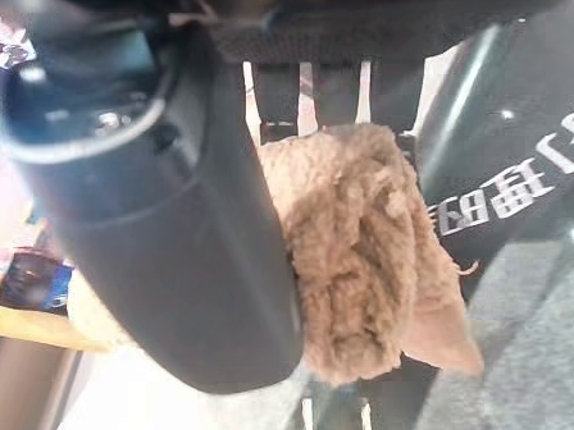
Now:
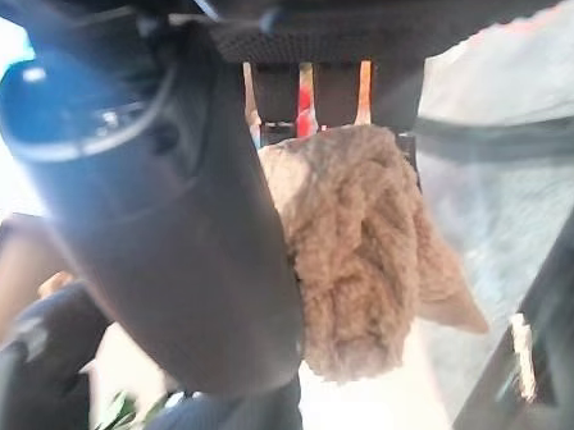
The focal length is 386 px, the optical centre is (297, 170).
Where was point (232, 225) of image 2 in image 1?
on the gripper
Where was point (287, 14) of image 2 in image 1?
on the gripper
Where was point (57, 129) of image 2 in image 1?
moved
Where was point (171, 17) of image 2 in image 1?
on the gripper
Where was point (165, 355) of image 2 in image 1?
on the gripper
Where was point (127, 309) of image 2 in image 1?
on the gripper
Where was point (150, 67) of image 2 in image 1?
on the gripper
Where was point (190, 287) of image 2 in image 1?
on the gripper
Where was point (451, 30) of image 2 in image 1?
on the gripper
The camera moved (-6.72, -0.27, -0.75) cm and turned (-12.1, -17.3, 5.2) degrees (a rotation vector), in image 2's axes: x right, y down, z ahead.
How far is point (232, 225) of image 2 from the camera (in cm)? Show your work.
Same point in image 1: it moves with the camera, so can't triangulate
Estimated depth ≈ 6.0 cm
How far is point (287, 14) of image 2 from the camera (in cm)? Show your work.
Same point in image 1: it moves with the camera, so can't triangulate
Estimated depth ≈ 5.4 cm
